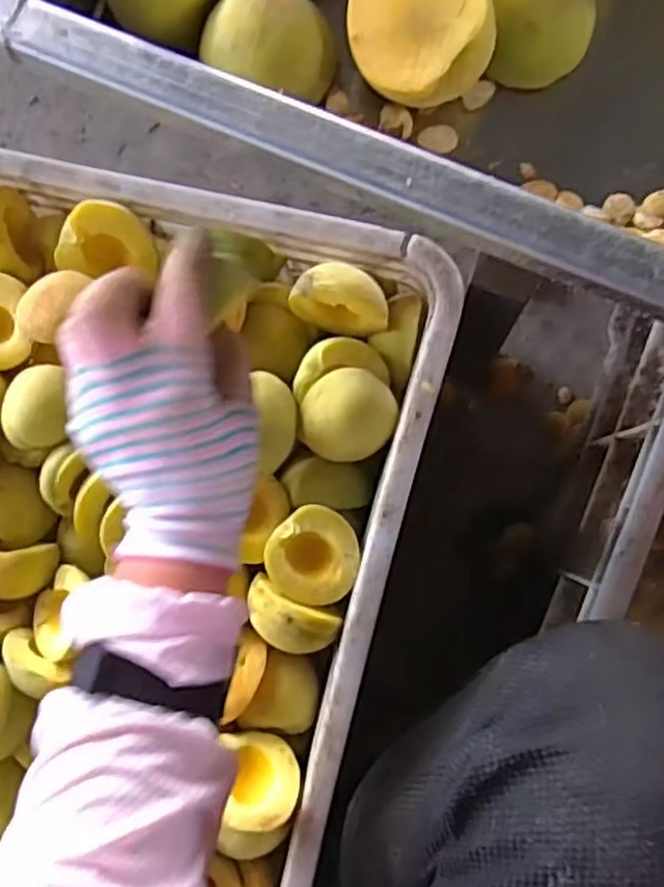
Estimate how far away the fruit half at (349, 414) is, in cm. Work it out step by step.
Edges: (299, 414), (398, 414)
Physical size ~ 6.2 cm
Size in pixels = 398 - 299 = 99 px
Focal length ~ 740 px
Depth = focal length * physical size / size in pixels = 740 * 6.2 / 99 = 46.3 cm
